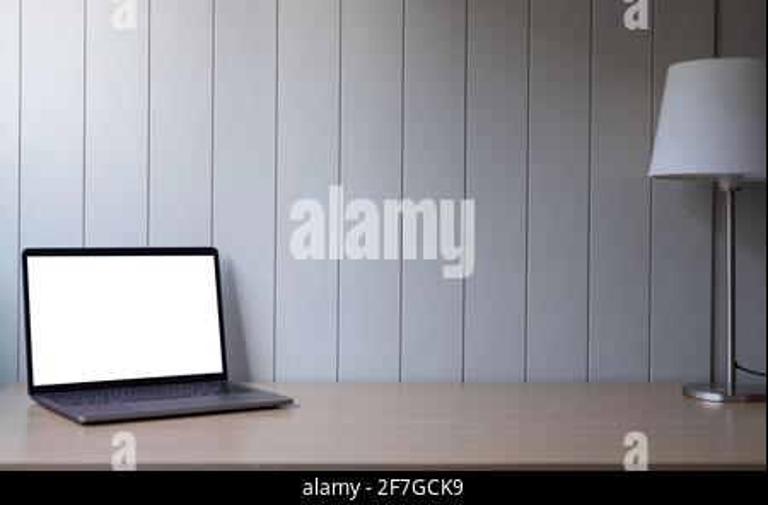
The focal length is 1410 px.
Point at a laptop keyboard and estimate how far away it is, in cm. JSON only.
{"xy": [142, 393], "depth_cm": 207.2}
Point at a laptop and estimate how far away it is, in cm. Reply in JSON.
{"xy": [128, 333], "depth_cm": 213.7}
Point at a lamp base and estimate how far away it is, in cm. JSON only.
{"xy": [724, 393], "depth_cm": 210.6}
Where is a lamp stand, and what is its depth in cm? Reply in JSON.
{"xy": [729, 384], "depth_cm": 213.8}
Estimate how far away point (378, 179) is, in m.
2.271
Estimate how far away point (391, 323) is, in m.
2.283
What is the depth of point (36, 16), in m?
2.244
